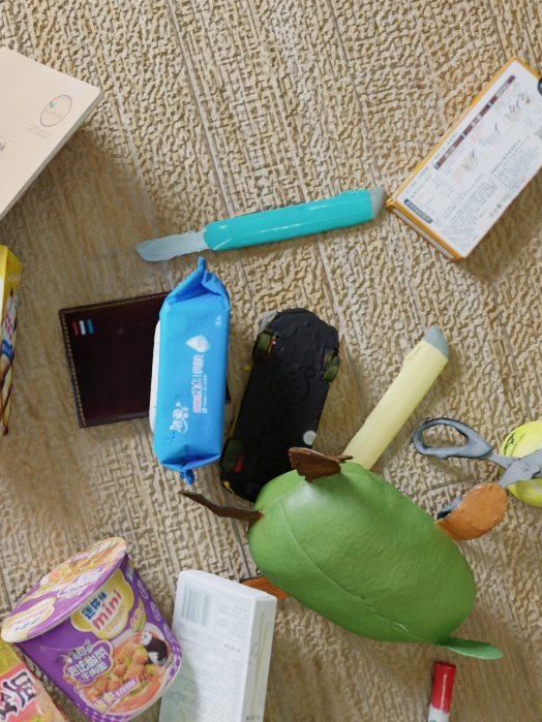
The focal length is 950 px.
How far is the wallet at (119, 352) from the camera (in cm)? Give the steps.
Edges: (113, 300), (113, 423)
Real size across the view ≈ 9.7 cm
Apparent size = 423 - 300 = 123 px
Distance = focal length · real size / apparent size = 950 · 9.7 / 123 = 74.9 cm
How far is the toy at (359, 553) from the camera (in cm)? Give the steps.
Edges: (181, 493), (472, 609)
Real size across the view ≈ 22.3 cm
Apparent size = √((472 - 181)² + (609 - 493)²) = 313 px
Distance = focal length · real size / apparent size = 950 · 22.3 / 313 = 67.7 cm
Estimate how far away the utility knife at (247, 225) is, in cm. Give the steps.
Edges: (138, 255), (384, 200)
Real size across the view ≈ 20.0 cm
Apparent size = √((384 - 138)² + (255 - 200)²) = 252 px
Distance = focal length · real size / apparent size = 950 · 20.0 / 252 = 75.4 cm
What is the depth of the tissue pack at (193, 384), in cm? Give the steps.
Edges: (202, 258), (187, 484)
Real size across the view ≈ 16.4 cm
Apparent size = √((202 - 187)² + (484 - 258)²) = 226 px
Distance = focal length · real size / apparent size = 950 · 16.4 / 226 = 68.9 cm
